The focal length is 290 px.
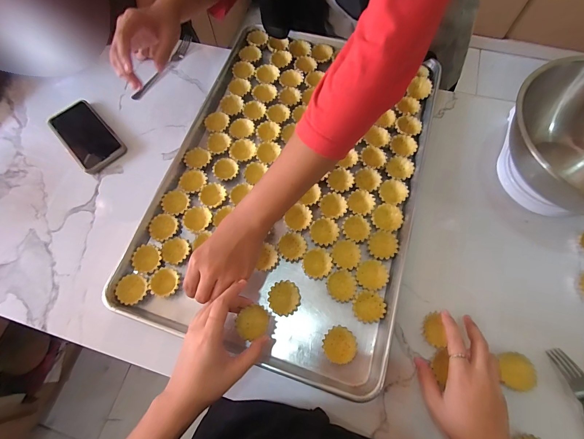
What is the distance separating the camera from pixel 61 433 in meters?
1.060

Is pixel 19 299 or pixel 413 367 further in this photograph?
pixel 19 299

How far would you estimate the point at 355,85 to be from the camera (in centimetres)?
28.5

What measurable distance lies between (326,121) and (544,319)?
16.63 inches

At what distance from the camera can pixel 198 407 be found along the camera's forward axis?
0.296m

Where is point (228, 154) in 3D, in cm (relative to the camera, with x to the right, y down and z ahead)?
(-11.1, -11.3, 50.7)

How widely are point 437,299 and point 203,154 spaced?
0.441 meters

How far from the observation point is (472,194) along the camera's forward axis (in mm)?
485

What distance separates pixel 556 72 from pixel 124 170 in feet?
2.163

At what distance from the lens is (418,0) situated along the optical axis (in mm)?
262

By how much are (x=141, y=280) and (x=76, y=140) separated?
49.8cm

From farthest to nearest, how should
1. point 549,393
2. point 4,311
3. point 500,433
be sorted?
1. point 4,311
2. point 549,393
3. point 500,433

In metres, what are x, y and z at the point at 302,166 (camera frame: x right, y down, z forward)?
(0.011, -0.059, 0.321)

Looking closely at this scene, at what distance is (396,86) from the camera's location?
1.014 ft

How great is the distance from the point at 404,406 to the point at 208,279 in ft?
0.978

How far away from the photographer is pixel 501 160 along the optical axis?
488mm

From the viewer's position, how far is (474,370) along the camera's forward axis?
32.8cm

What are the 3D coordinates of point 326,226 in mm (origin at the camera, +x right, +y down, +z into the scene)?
(54, 11, 457)

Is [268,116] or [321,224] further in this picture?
[268,116]

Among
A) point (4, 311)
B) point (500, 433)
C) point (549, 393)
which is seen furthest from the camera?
point (4, 311)

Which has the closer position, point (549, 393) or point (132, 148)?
point (549, 393)

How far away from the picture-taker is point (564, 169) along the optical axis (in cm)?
44.5

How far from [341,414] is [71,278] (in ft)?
1.430
